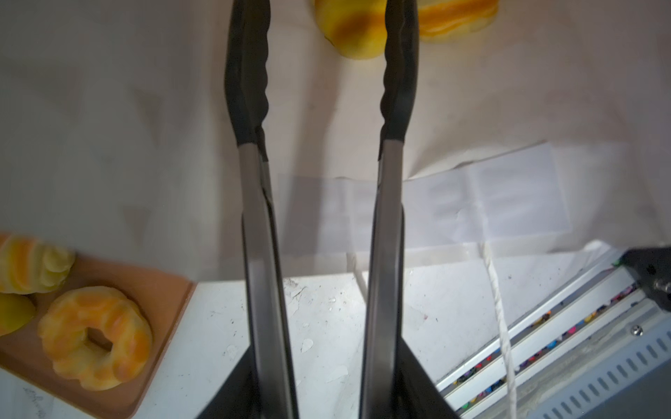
What is the depth value of the fake bread at x=351, y=28?
[A] 18 centimeters
[B] 32 centimeters
Answer: A
What is the depth value of point x=490, y=155?
[A] 14 centimeters
[B] 21 centimeters
[C] 33 centimeters
[D] 51 centimeters
Answer: B
What is the depth value of point x=457, y=230?
[A] 23 centimeters
[B] 16 centimeters
Answer: A
What is the depth value of point x=172, y=389?
[A] 14 centimeters
[B] 8 centimeters
[C] 27 centimeters
[D] 4 centimeters
Answer: C
What is the depth value of point x=527, y=262?
[A] 23 centimeters
[B] 11 centimeters
[C] 48 centimeters
[D] 99 centimeters
Answer: A
What is the depth value of point x=91, y=317?
[A] 7 centimeters
[B] 23 centimeters
[C] 12 centimeters
Answer: B
